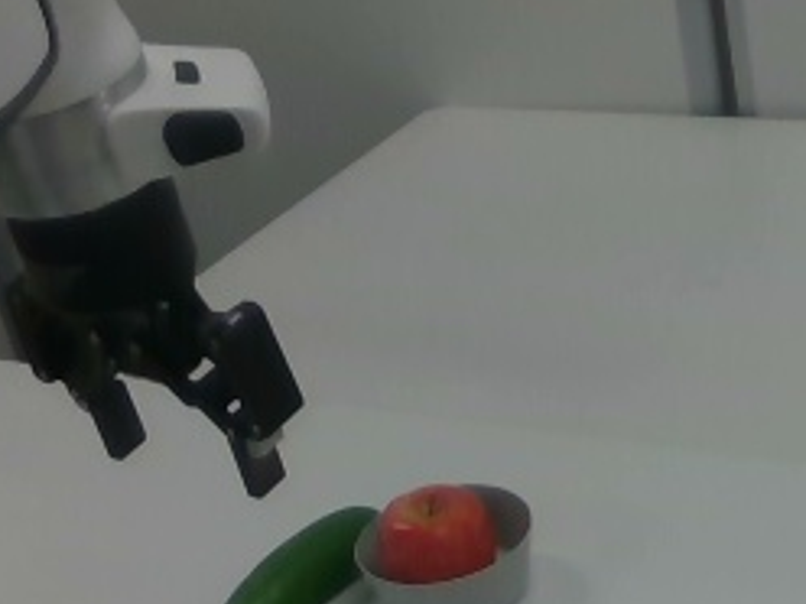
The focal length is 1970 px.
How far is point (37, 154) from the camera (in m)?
0.824
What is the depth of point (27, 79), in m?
0.762
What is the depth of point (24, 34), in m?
0.758
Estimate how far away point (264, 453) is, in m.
0.944
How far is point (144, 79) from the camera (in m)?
0.849
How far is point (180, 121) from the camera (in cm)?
84.3
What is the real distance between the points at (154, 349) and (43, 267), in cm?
6.4
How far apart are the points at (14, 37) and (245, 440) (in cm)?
23.9
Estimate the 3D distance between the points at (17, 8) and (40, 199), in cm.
10.5
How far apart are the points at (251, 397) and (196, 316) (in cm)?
4.5
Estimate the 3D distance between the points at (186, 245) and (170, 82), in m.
0.080
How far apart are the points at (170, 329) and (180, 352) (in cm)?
1.3
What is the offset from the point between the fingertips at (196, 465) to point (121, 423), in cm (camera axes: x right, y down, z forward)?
-4.0, -2.2, 0.9
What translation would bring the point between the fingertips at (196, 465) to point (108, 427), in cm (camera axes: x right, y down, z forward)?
-4.5, -2.0, 0.2
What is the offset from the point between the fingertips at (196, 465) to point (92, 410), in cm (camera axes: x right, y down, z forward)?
-5.0, -2.7, -0.6
